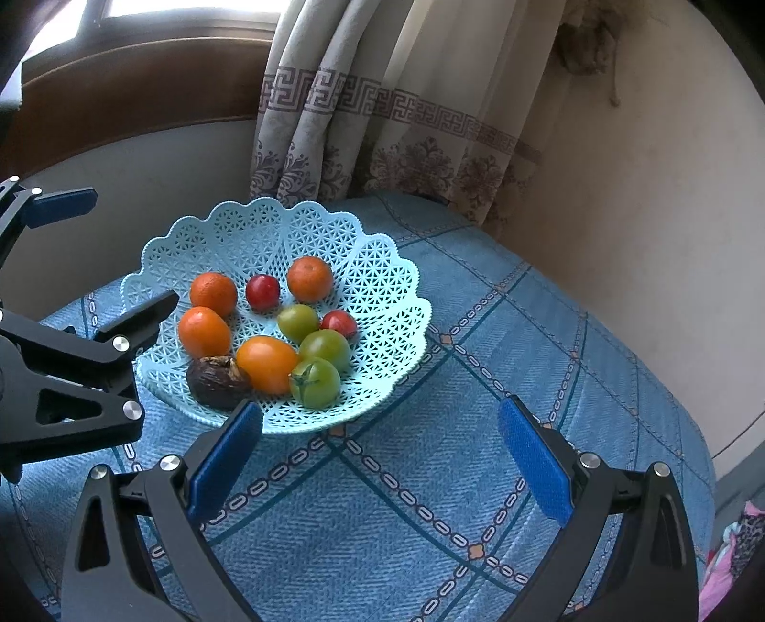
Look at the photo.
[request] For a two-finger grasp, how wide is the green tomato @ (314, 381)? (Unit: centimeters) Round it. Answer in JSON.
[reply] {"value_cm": 3}
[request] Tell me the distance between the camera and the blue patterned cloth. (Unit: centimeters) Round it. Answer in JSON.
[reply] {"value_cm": 15}
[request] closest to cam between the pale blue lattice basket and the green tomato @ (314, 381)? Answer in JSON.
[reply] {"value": "green tomato"}
